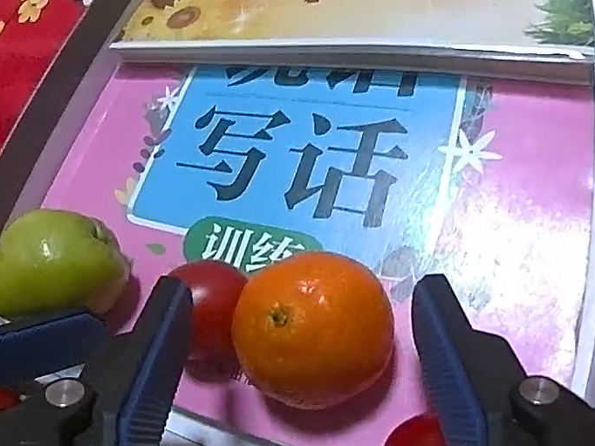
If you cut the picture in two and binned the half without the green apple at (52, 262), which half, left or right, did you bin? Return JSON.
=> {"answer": "right"}
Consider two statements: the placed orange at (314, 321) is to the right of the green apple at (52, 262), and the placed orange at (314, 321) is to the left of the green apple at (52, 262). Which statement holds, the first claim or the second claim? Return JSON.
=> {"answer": "the first claim"}
